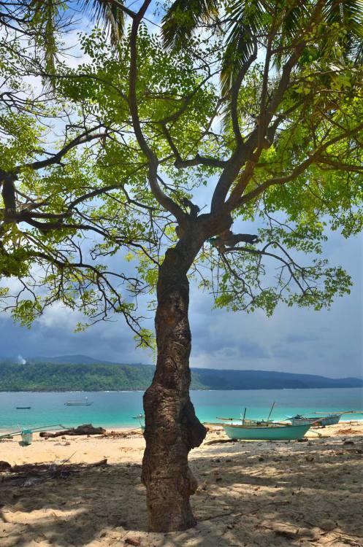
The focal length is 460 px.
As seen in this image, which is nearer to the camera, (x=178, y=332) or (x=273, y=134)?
(x=178, y=332)

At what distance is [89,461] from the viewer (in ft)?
36.4

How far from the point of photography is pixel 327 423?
21656 mm

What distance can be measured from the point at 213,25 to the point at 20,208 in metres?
5.03

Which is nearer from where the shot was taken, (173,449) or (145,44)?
(173,449)

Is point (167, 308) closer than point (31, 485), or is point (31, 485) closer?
point (167, 308)

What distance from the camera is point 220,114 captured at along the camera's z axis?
1157 centimetres

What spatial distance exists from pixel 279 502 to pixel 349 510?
802mm

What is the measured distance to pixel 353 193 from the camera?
9.75 m

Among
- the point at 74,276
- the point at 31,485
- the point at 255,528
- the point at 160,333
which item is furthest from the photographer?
the point at 74,276

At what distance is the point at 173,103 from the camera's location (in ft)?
27.2

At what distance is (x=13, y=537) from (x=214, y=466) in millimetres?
5009

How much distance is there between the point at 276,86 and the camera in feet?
34.3

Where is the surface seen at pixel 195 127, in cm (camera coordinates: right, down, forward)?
(29, -304, 961)

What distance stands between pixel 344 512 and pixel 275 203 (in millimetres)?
6336

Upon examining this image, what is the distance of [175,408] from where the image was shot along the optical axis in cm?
502

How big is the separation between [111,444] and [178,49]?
12.5 metres

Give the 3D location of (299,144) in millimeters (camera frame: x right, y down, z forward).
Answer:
(2021, -2215, 7953)

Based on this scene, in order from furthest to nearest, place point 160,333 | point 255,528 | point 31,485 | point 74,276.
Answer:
1. point 74,276
2. point 31,485
3. point 160,333
4. point 255,528

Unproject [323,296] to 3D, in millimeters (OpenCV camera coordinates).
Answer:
(3064, 498, 10008)

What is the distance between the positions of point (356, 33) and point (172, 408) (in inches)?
350

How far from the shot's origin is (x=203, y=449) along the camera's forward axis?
1359 cm

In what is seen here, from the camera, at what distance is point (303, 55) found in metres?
8.35
